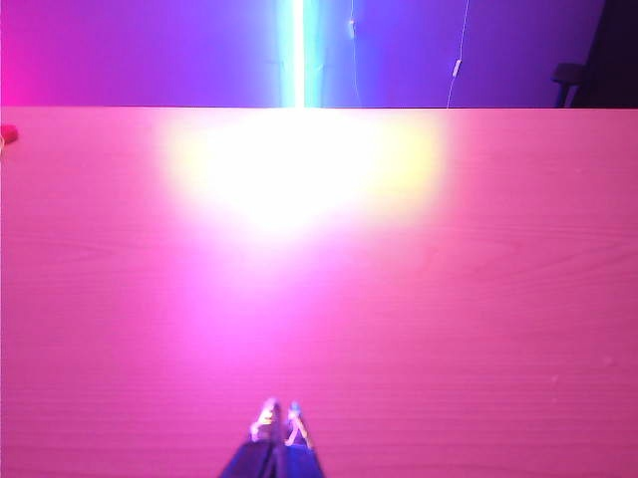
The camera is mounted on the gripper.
| camera-to-point (361,53) distance | 172.3 cm |
| point (471,346) distance from lens | 29.1 cm |
| deeper of point (247,88) and point (425,371) | point (247,88) |
| camera-nearest of point (582,251) and point (111,340) | point (111,340) |
| line length point (471,346) to point (425,371) | 4.0 cm |
| distance from point (385,323) to point (361,53) | 161.2 cm |
| point (385,323) depth (from camera) | 30.7 cm |
